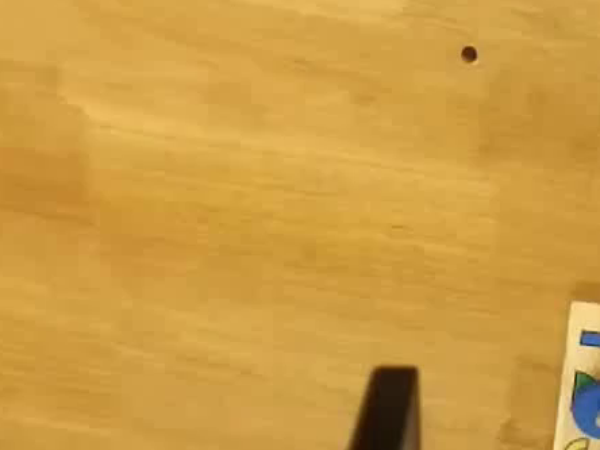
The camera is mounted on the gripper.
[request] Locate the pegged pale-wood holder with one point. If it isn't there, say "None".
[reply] None
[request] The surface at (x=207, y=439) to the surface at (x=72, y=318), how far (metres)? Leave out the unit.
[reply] 0.119
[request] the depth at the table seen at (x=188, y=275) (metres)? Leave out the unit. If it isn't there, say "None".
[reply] 0.660
